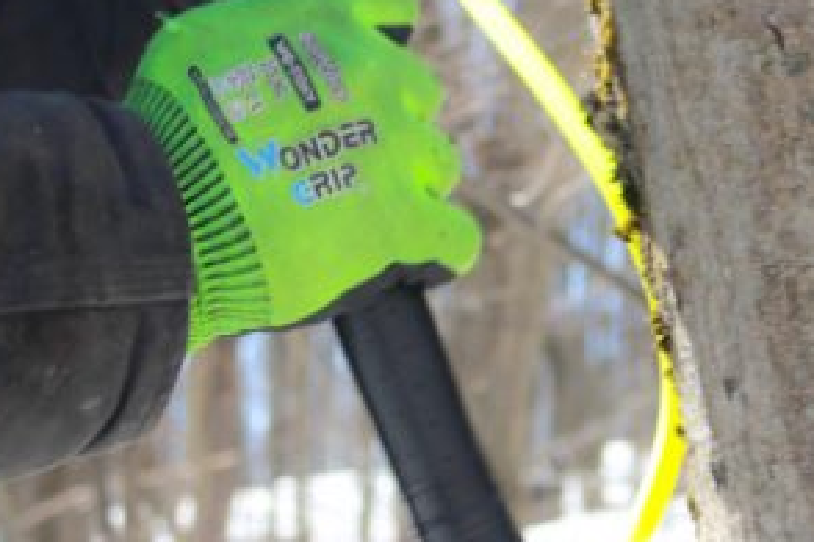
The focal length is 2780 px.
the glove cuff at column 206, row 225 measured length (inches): 3.2
